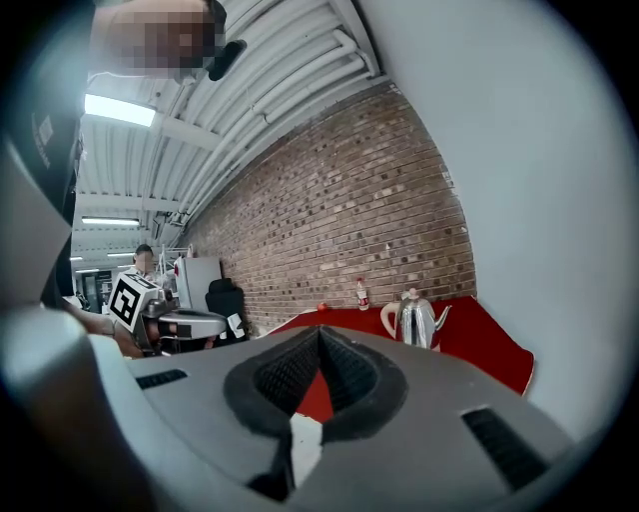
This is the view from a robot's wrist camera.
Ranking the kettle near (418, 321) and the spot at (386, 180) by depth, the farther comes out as the spot at (386, 180).
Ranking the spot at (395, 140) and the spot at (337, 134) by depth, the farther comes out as the spot at (337, 134).
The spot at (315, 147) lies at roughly one hundred nineteen centimetres from the camera.
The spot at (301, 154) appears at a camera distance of one hundred twenty-six centimetres.
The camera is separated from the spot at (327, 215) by one hundred sixteen centimetres.
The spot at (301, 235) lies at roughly one hundred twenty-nine centimetres from the camera.
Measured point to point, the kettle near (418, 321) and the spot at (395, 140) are one hundred fourteen centimetres apart.
